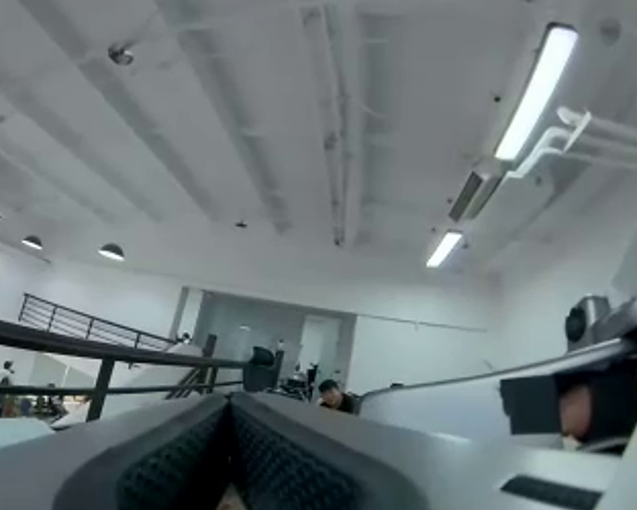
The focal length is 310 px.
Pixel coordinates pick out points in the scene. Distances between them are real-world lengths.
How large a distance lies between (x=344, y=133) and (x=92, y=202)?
4.990m

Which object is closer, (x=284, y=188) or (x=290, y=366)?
(x=284, y=188)

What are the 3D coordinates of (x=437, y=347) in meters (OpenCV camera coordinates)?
(1.994, 1.496, 5.032)

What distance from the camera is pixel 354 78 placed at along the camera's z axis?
2.295 metres

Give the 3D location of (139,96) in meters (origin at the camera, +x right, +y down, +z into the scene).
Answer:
(-1.904, -1.821, 2.784)

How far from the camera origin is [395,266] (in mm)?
5456

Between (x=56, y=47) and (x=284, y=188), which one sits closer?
(x=56, y=47)

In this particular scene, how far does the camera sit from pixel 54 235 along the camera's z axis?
5.127m

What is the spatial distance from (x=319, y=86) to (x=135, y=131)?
7.616 feet

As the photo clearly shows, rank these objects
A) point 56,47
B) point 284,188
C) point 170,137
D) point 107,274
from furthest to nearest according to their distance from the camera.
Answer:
point 107,274
point 284,188
point 170,137
point 56,47

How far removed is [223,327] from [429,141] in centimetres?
453.3

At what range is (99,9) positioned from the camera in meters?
1.717

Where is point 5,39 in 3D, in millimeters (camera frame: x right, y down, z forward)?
(-3000, -2304, 1637)

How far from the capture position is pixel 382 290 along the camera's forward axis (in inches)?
210.24

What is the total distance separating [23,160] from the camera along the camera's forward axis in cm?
327.0

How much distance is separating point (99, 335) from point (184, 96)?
4828 millimetres

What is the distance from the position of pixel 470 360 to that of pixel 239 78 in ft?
17.131

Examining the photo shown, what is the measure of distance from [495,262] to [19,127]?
755.6cm

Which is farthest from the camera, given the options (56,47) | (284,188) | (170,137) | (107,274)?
(107,274)

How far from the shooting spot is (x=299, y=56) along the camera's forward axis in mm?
2349

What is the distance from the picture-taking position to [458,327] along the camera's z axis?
510.6 cm

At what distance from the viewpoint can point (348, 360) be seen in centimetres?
506.7

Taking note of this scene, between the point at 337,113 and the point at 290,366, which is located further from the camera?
the point at 290,366
